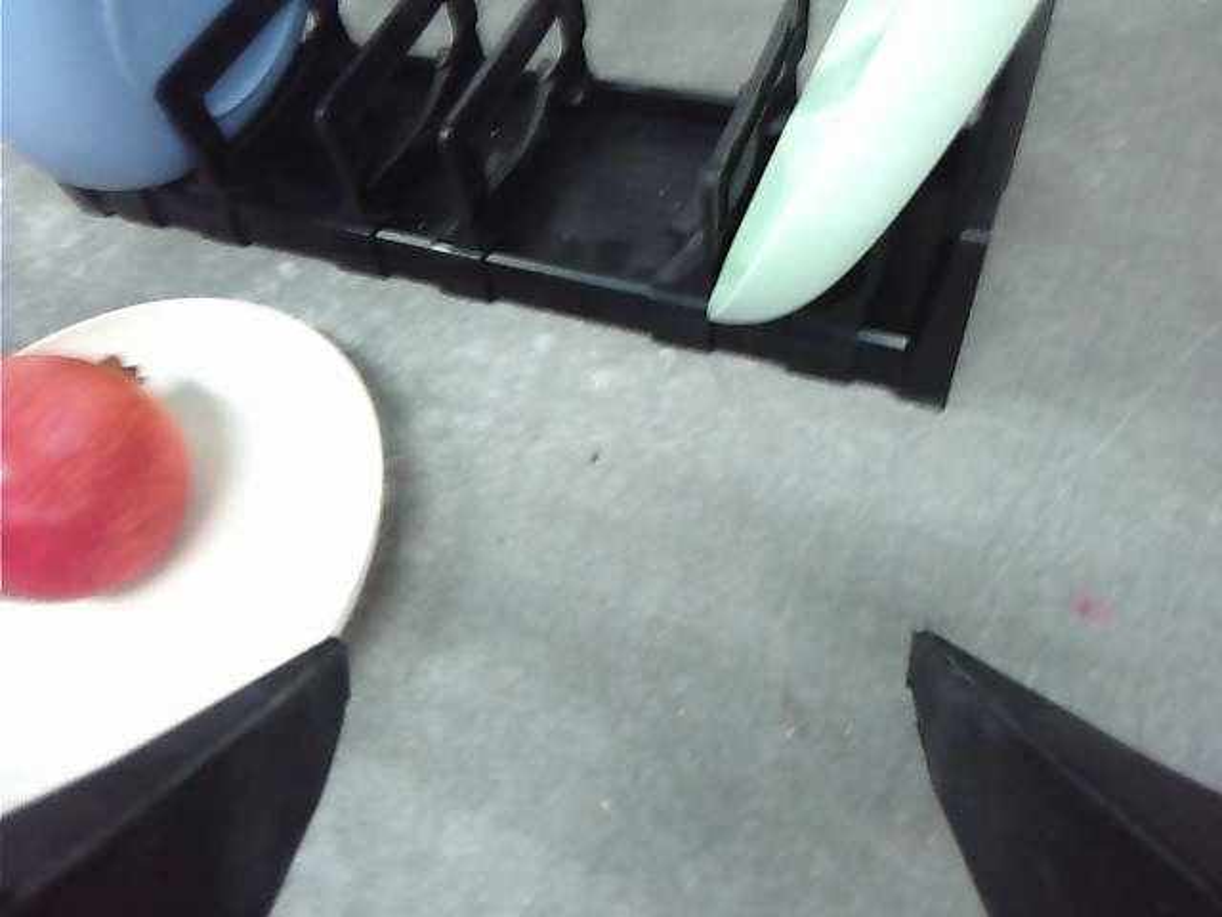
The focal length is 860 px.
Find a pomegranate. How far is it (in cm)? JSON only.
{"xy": [86, 480], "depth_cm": 25.5}
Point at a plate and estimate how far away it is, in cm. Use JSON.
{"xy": [289, 497], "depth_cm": 31.1}
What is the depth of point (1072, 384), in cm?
28.7
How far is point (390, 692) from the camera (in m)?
0.27
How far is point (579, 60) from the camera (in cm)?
35.9
